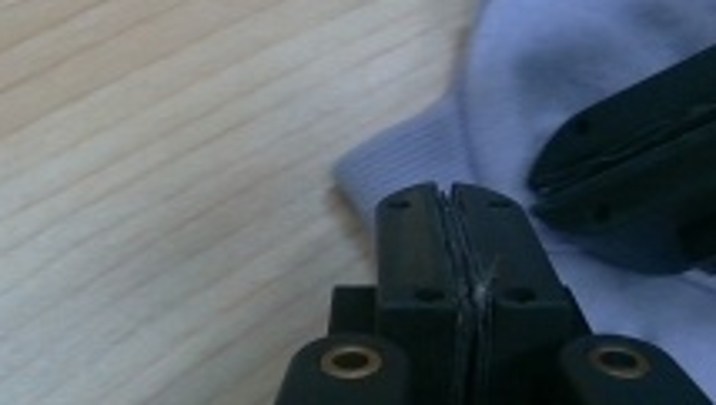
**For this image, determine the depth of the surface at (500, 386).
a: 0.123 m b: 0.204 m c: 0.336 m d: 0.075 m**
d

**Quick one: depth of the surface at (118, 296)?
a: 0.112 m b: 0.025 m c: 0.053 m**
a

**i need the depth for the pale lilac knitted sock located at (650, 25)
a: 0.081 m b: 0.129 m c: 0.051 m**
b

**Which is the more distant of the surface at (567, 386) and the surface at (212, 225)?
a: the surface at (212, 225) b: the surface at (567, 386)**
a

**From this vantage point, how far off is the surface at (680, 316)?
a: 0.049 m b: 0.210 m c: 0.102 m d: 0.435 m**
c

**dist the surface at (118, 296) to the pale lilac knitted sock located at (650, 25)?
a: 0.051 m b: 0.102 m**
b

